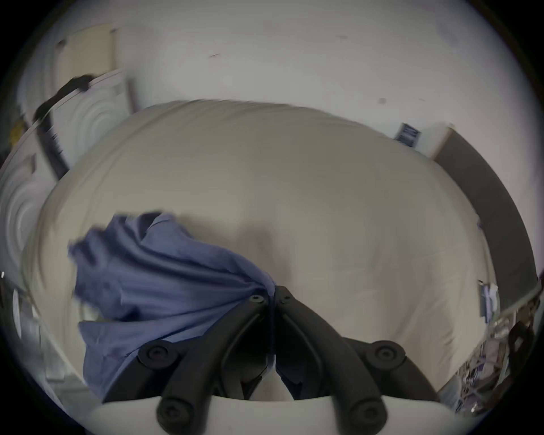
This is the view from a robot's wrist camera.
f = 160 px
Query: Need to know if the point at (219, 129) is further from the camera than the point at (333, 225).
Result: Yes
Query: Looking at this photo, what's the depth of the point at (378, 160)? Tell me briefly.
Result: Maybe 485 mm.
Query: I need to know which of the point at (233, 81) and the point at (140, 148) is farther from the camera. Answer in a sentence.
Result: It would be the point at (233, 81).
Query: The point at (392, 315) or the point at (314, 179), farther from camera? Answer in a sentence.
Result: That would be the point at (314, 179).
